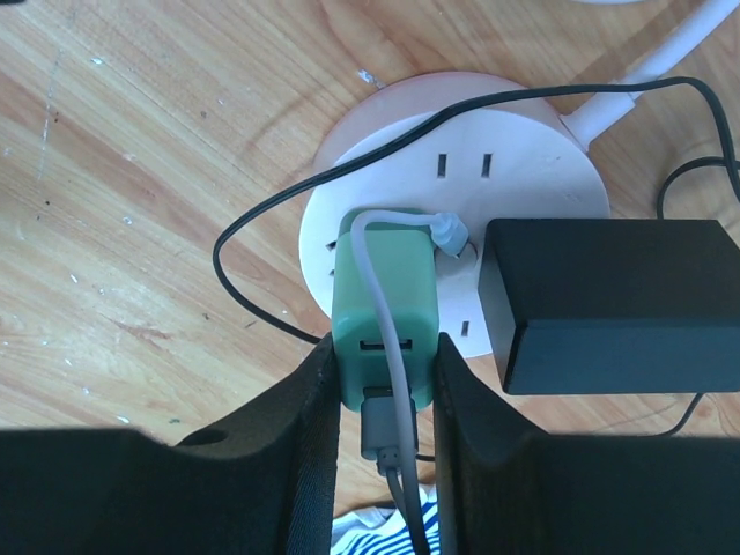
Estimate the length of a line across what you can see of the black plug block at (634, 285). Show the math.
Real span ~ 4.9 cm
Endpoints: (634, 220), (634, 392)
Span in pixels = 392 - 220 = 172 px
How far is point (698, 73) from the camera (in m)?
0.154
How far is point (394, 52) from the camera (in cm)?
14.6
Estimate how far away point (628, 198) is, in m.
0.184
